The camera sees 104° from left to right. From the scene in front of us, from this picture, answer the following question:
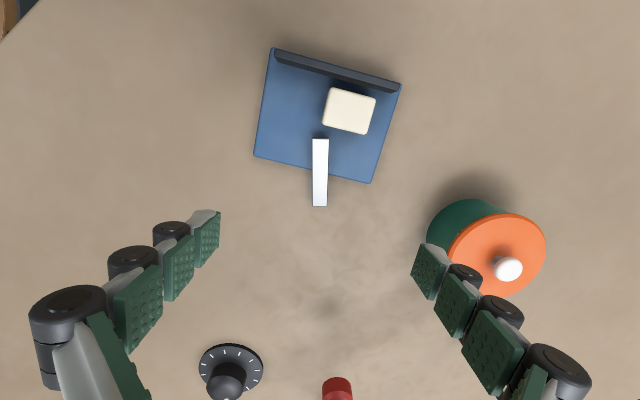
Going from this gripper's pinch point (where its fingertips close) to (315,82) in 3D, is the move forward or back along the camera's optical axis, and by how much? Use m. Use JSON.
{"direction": "forward", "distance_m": 0.127}

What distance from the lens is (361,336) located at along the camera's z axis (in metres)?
0.399

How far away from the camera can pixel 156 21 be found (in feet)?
0.861

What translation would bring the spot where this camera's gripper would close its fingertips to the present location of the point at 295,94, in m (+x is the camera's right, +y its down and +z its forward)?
(-0.027, -0.143, 0.130)

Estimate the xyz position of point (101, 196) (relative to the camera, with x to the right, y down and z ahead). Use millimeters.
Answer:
(-280, -4, 320)

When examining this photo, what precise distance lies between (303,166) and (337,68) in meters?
0.112

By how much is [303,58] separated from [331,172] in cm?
12.5

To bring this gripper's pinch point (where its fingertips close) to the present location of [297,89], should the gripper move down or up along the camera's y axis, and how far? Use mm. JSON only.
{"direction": "up", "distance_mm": 148}

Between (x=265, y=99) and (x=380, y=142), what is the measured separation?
0.461 feet

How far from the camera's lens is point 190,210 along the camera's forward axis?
32.8cm

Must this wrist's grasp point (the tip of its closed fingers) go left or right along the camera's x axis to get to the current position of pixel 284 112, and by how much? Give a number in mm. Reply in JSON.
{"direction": "left", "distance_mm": 40}

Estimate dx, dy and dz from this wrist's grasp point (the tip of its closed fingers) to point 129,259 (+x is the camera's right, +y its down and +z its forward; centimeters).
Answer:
(-6.6, -0.6, -6.2)

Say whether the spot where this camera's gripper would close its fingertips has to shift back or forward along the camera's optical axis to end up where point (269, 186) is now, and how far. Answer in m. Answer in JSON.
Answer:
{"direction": "forward", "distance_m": 0.173}

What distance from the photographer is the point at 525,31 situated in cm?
27.1

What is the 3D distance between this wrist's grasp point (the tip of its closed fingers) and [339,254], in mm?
213

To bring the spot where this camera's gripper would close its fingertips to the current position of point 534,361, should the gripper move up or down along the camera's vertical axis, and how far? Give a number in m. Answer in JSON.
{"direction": "down", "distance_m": 0.024}

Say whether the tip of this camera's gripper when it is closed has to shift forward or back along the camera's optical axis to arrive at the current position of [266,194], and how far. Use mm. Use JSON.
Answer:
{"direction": "forward", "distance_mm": 176}

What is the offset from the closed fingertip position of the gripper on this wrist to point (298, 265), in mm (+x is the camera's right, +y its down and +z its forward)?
(-31, 67, 209)

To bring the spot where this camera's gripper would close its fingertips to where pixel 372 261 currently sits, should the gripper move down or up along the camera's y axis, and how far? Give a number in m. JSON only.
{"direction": "down", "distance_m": 0.062}

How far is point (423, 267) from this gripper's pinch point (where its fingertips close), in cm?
6.0
